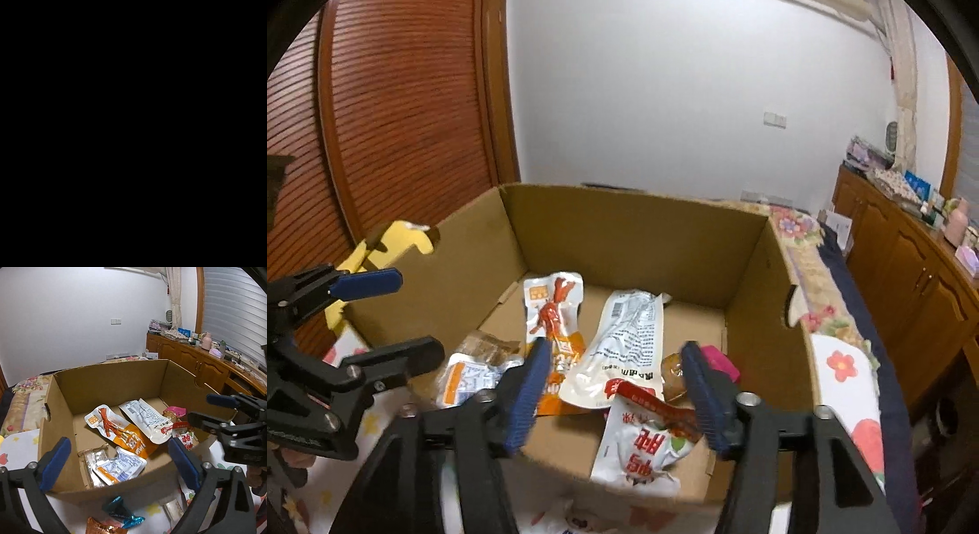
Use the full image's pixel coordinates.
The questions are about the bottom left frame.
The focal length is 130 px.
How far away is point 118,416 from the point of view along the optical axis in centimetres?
28.1

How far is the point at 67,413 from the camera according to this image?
0.247 m

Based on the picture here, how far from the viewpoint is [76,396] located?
0.276 m

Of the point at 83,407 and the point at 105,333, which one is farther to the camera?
the point at 105,333

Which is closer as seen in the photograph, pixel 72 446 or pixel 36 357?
pixel 72 446

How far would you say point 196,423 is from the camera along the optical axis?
13.9 cm

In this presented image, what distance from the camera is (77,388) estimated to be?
0.874ft

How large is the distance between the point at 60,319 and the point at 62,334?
0.822 ft

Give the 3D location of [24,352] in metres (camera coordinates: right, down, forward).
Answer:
(-1.537, -0.720, 1.209)

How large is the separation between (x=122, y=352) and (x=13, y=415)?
1.888 meters

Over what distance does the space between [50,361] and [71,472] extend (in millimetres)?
1921

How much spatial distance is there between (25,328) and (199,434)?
2.075m

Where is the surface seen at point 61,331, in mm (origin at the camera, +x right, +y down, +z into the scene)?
(-978, -986, 1370)

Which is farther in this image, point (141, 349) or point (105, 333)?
point (141, 349)

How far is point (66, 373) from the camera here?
23.6 centimetres

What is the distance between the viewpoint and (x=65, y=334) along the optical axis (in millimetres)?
1426

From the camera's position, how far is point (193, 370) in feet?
4.663
